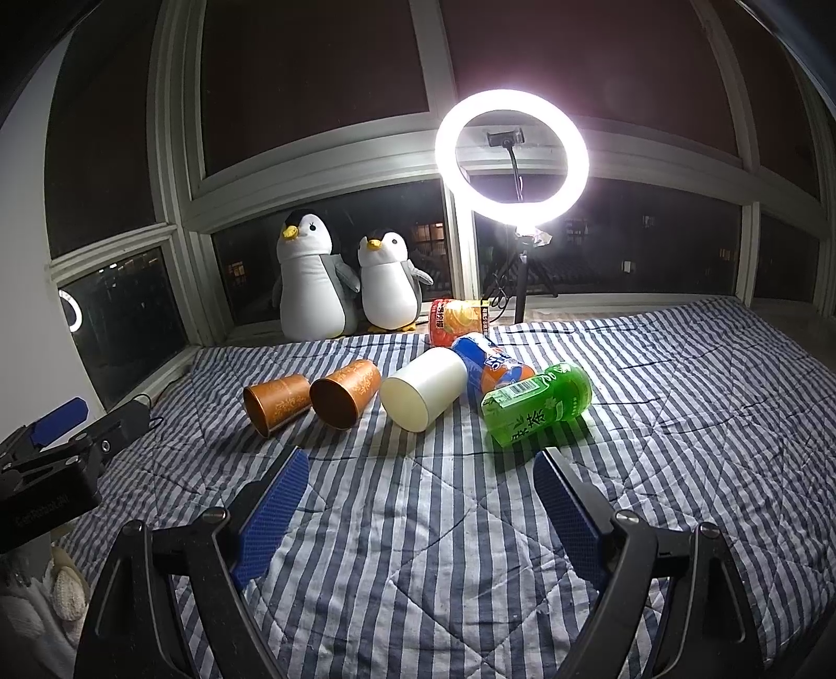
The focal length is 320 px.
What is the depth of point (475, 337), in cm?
43.7
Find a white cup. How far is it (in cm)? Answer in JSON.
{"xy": [419, 392], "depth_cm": 34.2}
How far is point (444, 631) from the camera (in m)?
0.17
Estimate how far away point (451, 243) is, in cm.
65.1
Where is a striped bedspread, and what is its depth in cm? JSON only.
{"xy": [419, 557], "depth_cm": 23.0}
